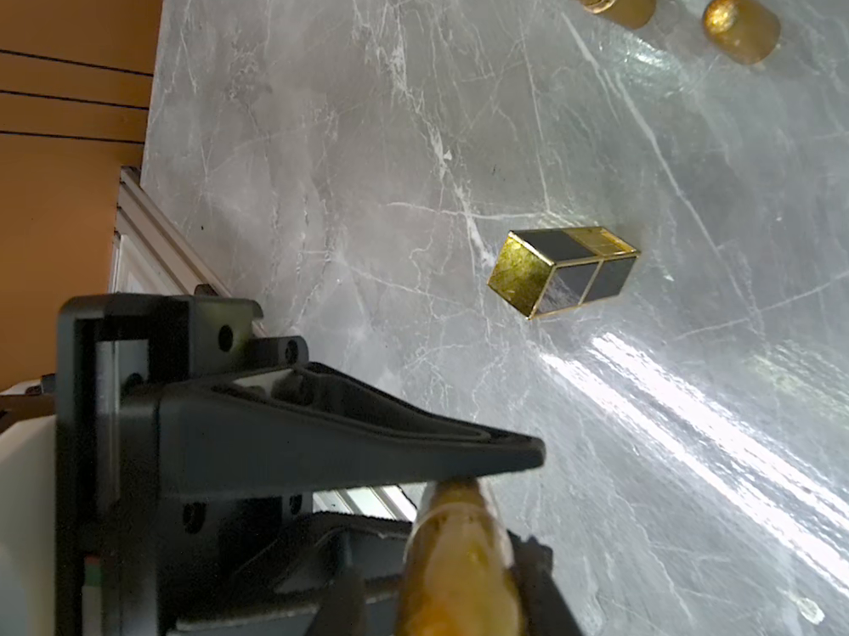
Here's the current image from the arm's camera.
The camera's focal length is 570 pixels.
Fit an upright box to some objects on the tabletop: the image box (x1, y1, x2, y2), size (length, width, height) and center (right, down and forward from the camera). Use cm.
- black and gold box: [489, 227, 638, 318]; [2.4, 2.4, 7.5]; [6.3, -2.1, 23.2] cm

